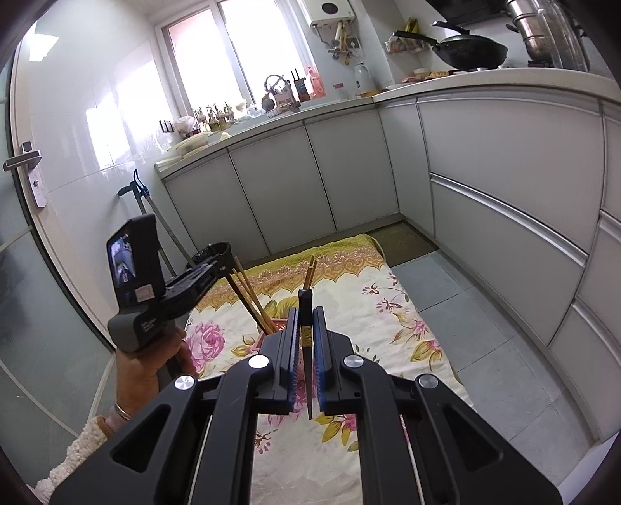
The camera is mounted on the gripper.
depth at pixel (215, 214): 1210 mm
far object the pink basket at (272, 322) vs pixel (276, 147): pixel (276, 147)
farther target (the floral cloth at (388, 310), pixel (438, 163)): pixel (438, 163)
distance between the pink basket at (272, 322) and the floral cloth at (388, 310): 246 mm
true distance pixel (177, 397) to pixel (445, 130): 899 mm
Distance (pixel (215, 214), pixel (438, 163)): 1094 mm
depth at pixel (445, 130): 628 mm
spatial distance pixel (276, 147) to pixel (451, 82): 855 mm
